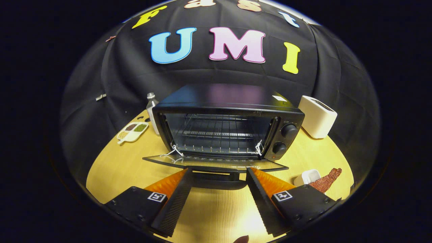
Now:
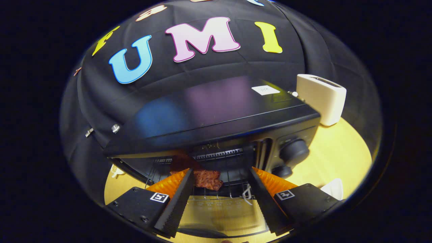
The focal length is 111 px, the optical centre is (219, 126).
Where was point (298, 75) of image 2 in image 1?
[303, 96]
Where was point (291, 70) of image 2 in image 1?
[298, 90]
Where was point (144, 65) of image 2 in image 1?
[182, 53]
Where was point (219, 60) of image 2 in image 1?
[245, 68]
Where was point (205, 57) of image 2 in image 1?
[234, 62]
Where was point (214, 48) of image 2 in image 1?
[244, 57]
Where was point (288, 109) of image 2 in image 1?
[287, 108]
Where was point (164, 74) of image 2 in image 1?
[197, 66]
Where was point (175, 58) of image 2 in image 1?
[211, 55]
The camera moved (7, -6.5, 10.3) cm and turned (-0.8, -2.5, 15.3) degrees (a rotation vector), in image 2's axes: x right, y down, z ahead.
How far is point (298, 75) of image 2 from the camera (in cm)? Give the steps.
Same point in image 1: (303, 96)
Lens distortion: too large to triangulate
Depth by eye ≈ 31.2 cm
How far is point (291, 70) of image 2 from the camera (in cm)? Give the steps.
Same point in image 1: (298, 90)
Lens distortion: too large to triangulate
Depth by eye ≈ 51.7 cm
